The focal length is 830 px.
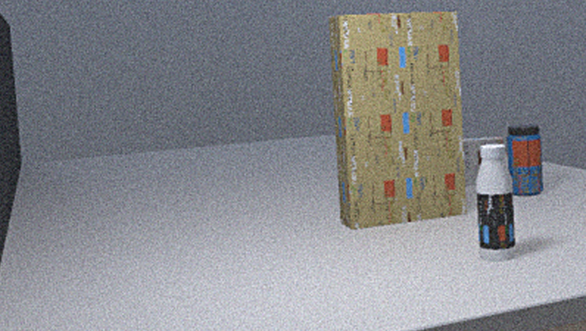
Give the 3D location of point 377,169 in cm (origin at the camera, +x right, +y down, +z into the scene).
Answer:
(12.8, 0.7, 124.9)

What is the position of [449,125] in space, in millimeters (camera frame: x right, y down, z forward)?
(243, -61, 1268)

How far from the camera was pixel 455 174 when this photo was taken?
1.280 metres

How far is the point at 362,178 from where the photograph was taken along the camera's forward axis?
1.246 m

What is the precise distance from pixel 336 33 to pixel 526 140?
400 mm

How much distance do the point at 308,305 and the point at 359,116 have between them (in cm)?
40.8

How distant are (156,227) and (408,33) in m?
0.516

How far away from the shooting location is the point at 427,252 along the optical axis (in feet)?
3.536

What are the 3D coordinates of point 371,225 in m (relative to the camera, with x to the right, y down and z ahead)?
(0.120, 0.092, 1.257)

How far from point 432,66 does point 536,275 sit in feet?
1.420

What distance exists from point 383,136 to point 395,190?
0.283 feet

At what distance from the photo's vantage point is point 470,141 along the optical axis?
5.056 ft

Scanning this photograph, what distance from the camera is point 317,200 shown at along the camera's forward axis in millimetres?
1519

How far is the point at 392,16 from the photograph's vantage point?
1227 millimetres

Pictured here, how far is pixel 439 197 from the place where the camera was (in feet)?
4.193

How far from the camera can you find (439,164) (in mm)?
1272

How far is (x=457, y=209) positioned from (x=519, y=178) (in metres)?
0.177

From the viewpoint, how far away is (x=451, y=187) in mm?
1281
